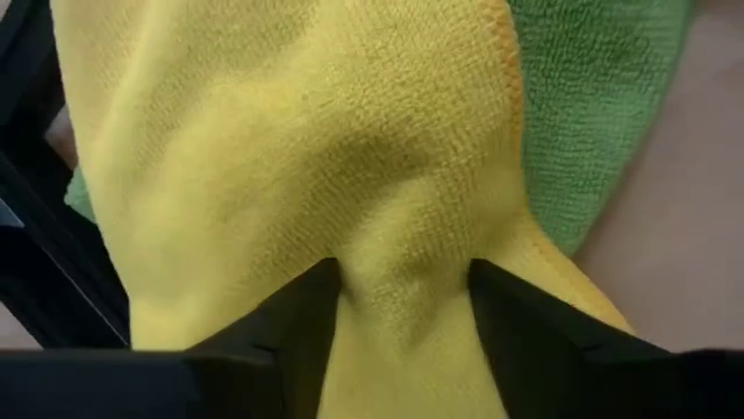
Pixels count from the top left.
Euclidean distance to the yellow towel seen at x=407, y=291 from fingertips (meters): 0.006
